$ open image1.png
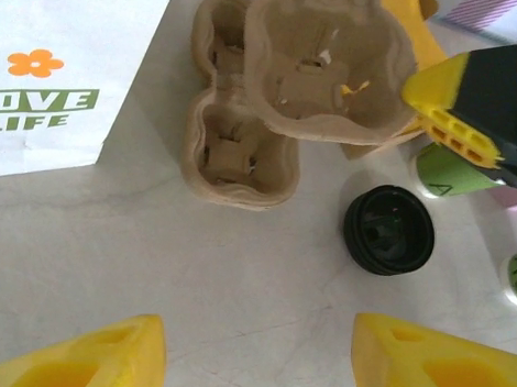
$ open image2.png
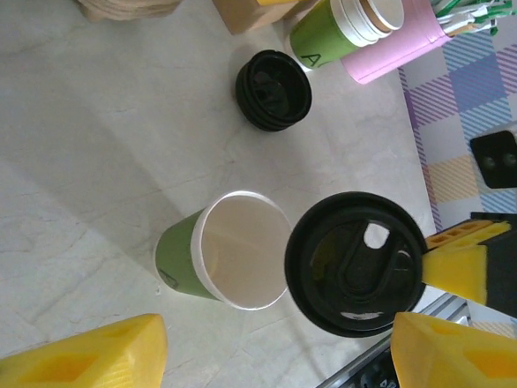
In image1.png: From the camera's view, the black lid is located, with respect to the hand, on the right.
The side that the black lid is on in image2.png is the right.
